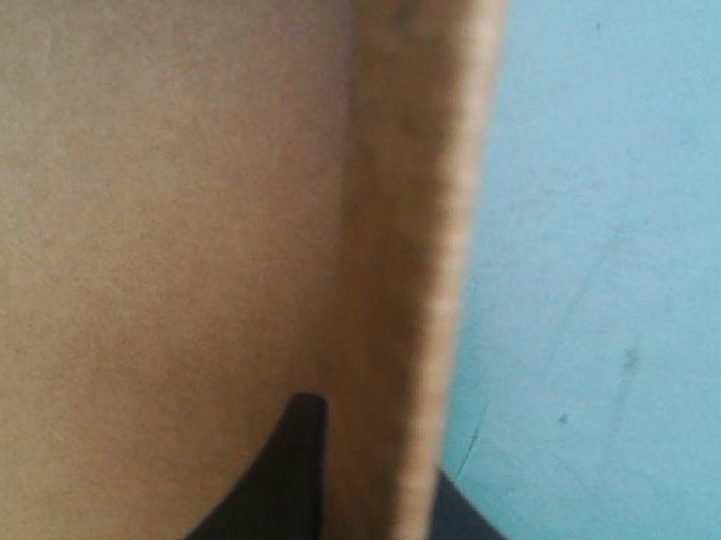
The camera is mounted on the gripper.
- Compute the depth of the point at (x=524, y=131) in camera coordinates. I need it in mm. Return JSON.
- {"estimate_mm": 299}
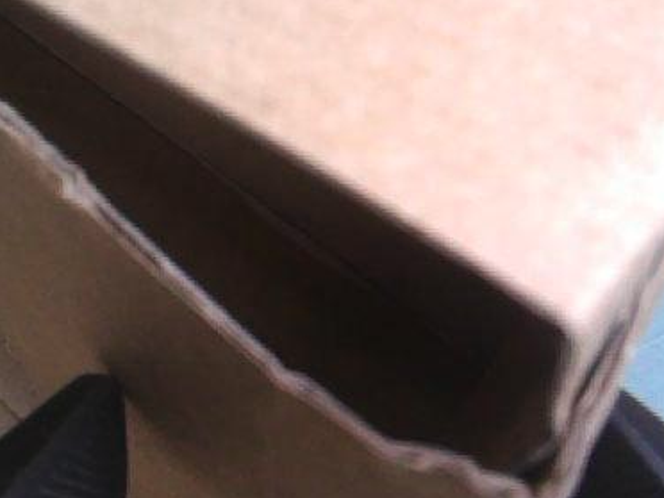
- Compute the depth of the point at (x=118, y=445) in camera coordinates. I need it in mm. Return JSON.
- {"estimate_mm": 118}
